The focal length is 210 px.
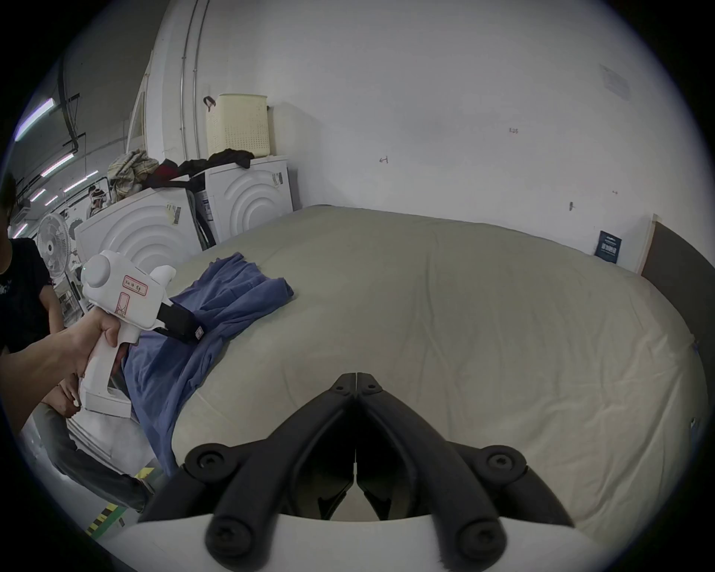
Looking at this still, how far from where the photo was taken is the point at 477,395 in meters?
0.210

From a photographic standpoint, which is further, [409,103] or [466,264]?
[409,103]

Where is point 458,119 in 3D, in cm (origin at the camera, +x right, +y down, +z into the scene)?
(46.3, -76.3, 69.3)

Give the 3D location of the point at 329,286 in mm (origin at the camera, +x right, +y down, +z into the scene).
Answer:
(-57, 1, 434)

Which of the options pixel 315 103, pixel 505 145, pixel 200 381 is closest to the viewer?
pixel 200 381

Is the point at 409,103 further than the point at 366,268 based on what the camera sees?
Yes

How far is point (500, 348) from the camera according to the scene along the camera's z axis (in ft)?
0.867

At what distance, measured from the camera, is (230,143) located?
91.9 centimetres

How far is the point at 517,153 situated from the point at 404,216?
24.86 inches

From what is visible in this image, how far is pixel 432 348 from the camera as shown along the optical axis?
0.283 m

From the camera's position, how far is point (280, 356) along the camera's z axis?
28.6 centimetres

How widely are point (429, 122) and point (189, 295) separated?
1.159 m

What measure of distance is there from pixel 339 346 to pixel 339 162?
1148 millimetres

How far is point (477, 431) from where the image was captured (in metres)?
0.172

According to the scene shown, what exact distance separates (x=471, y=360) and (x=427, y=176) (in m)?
0.942

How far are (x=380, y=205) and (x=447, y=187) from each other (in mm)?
382

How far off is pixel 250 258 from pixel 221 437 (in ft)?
1.713

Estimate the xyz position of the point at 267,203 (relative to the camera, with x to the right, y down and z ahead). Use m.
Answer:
(-0.520, -0.478, 1.086)

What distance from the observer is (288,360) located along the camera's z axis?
281mm

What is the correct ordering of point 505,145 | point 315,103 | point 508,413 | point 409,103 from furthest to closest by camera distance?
point 315,103 > point 409,103 > point 505,145 > point 508,413

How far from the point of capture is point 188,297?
1.394ft

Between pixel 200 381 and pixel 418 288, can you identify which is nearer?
pixel 200 381

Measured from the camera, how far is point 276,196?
1.134 meters
